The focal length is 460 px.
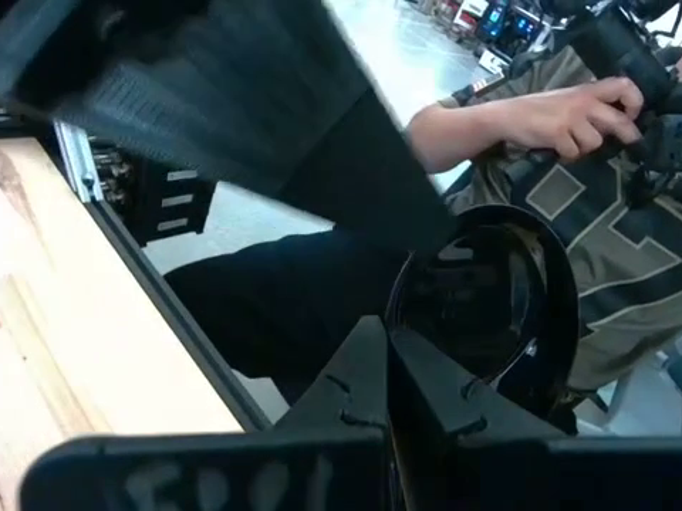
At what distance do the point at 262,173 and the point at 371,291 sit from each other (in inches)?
24.03

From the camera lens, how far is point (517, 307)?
11.2 cm

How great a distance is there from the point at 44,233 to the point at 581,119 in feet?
1.686

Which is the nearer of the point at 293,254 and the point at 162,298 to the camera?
the point at 162,298

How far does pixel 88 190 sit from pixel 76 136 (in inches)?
2.01

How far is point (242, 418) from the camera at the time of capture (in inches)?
13.00

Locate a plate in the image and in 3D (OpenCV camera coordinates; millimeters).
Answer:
(486, 320), at (36, 16, 112)

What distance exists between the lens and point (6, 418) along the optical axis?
0.904 feet

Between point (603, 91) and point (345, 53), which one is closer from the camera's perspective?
point (345, 53)

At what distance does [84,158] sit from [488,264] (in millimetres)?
435

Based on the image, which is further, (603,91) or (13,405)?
(603,91)

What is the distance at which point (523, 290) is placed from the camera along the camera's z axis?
0.112 meters

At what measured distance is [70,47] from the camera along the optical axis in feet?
0.212

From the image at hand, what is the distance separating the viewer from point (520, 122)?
515mm

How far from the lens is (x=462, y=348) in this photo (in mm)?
110

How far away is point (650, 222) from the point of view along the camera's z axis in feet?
1.805

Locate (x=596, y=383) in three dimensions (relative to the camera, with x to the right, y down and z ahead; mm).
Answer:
(409, 206, 725)

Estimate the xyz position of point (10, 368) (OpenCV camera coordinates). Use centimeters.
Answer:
(-21.3, 7.3, 29.7)
